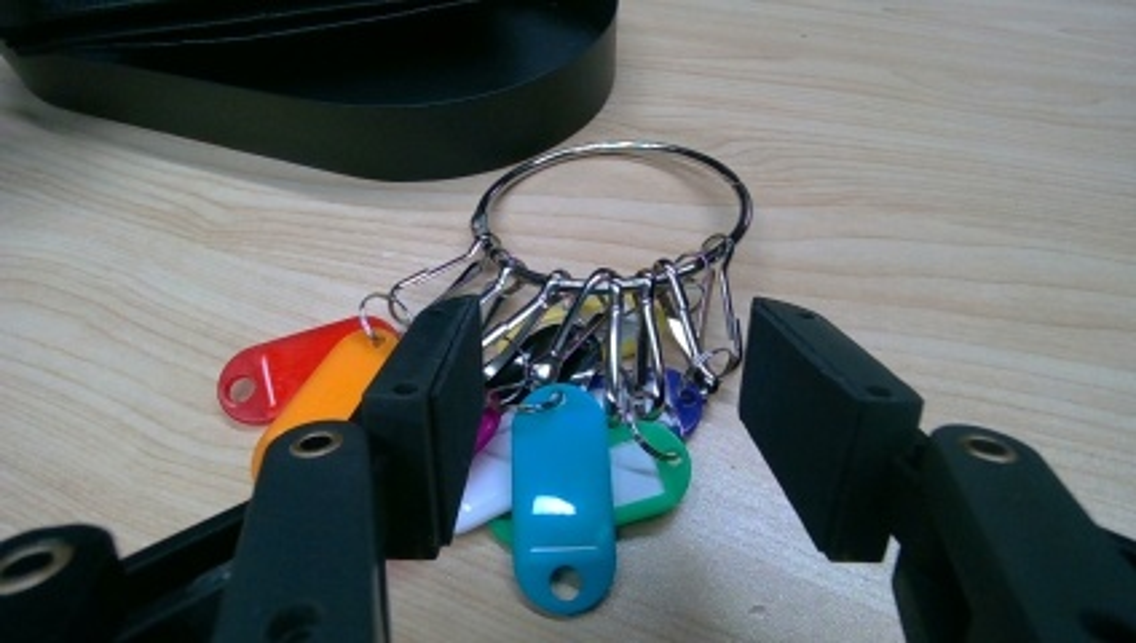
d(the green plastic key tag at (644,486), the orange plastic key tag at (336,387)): 7.9cm
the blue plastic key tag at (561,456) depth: 12.6cm
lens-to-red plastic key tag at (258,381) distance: 15.1cm
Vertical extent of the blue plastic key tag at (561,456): 1.8cm
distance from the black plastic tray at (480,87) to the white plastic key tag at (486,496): 18.1cm
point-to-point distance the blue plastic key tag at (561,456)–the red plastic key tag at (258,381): 8.4cm
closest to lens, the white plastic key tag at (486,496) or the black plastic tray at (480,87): the white plastic key tag
